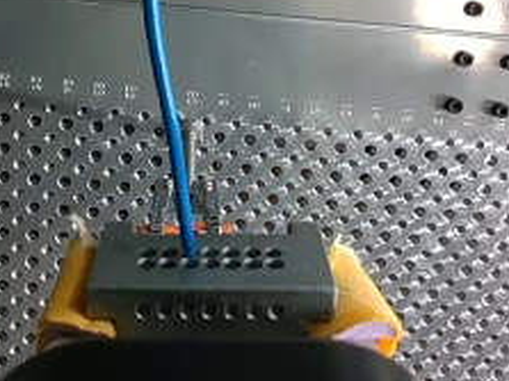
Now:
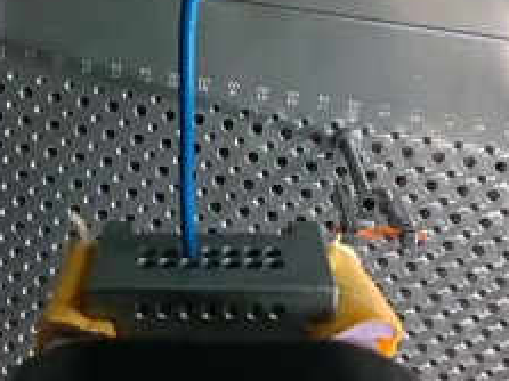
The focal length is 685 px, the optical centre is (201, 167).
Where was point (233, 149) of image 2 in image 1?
[76, 148]
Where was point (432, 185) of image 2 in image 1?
[277, 171]
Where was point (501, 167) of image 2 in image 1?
[340, 148]
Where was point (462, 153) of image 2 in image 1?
[302, 137]
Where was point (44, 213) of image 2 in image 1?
out of view
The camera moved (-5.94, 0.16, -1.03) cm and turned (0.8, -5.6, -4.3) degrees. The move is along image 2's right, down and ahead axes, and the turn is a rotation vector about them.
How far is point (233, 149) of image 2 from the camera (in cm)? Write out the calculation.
In image 1: (76, 148)
Lens distortion: small
Corrected for the turn = (76, 148) rotated by (-0.8, 5.6, 4.3) degrees = (146, 151)
Shift in x = 146 − 233 = -87 px
Pixels from centre = 146 − 201 = -55 px
Depth = (focal length × move right − pixels from centre × move ahead) ÷ shift = (685 × (-5.94) − (-55) × (-1.03)) ÷ (-87) = (-4068.9 − 56.65) ÷ (-87) = -4125.55 ÷ (-87) = 47.4 cm
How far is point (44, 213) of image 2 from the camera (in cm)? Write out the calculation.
In image 1: out of view, so can't triangulate
Depth by eye ≈ 49.4 cm
